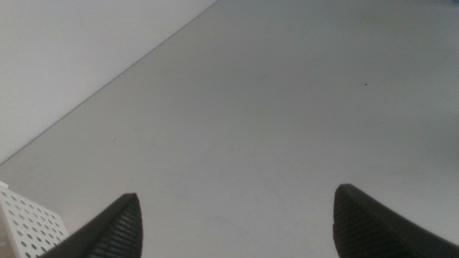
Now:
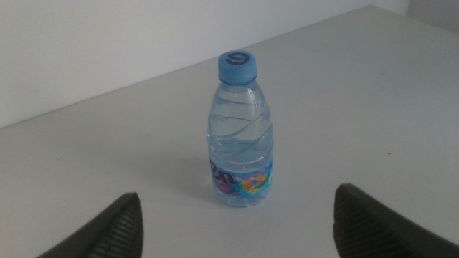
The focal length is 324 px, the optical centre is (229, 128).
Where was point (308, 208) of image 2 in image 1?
[308, 144]
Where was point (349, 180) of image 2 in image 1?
[336, 114]
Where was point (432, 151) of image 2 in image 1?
[402, 72]
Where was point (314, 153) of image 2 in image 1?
[307, 95]
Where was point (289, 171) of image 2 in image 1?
[289, 116]
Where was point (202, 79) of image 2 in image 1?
[199, 38]
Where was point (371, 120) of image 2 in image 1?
[351, 50]
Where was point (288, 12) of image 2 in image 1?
out of view
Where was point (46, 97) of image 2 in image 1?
[79, 93]
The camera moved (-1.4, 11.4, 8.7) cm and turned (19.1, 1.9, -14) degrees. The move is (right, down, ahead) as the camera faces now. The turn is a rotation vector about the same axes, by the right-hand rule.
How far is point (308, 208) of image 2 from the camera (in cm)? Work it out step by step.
Same point in image 1: (308, 144)
Lens distortion: small
Corrected for the turn = (308, 144) rotated by (-19.1, -1.9, 14) degrees = (282, 276)
Disparity in y = 276 - 208 = 68 px
Pixels from centre = 276 - 128 = 148 px
Depth = (focal length × move down - pixels from centre × move ahead) / disparity = (324 × 11.4 - 148 × 8.7) / 68 = (3693.6 - 1287.6) / 68 = 2406 / 68 = 35.4 cm
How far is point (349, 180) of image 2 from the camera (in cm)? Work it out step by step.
Same point in image 1: (336, 114)
Lens distortion: small
Corrected for the turn = (336, 114) rotated by (-19.1, -1.9, 14) degrees = (316, 250)
Disparity in y = 250 - 180 = 70 px
Pixels from centre = 250 - 128 = 122 px
Depth = (focal length × move down - pixels from centre × move ahead) / disparity = (324 × 11.4 - 122 × 8.7) / 70 = (3693.6 - 1061.4) / 70 = 2632.2 / 70 = 37.6 cm
